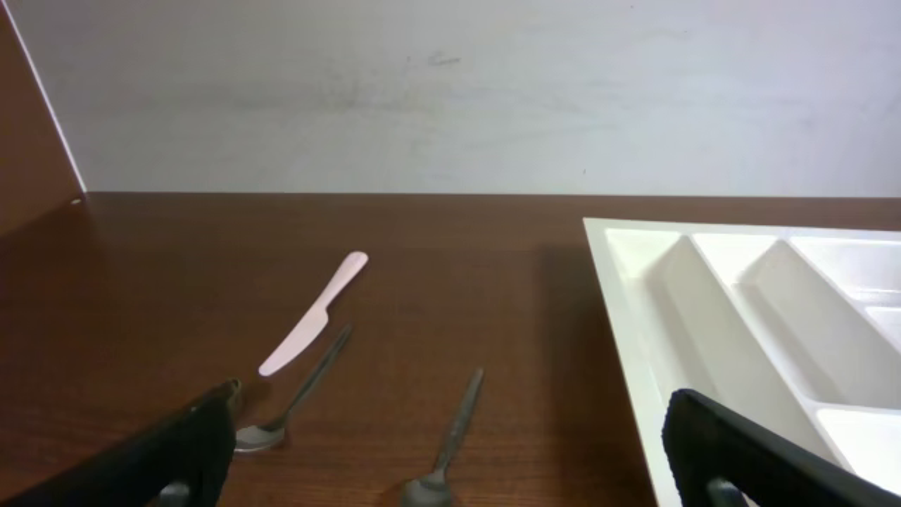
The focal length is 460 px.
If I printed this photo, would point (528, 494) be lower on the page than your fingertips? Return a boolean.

True.

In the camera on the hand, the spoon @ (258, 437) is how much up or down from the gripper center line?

Down by 15.2 cm.

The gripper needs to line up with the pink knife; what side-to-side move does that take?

Left by 11.5 cm.

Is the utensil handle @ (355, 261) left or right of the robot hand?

Left.

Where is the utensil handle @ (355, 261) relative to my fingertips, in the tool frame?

Left by 9.7 cm, down by 13.5 cm and forward by 33.8 cm.

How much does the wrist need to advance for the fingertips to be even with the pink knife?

24.6 cm.

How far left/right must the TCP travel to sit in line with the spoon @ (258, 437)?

Left by 11.9 cm.

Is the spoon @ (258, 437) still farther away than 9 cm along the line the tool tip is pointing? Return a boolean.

True

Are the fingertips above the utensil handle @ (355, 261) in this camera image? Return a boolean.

False.

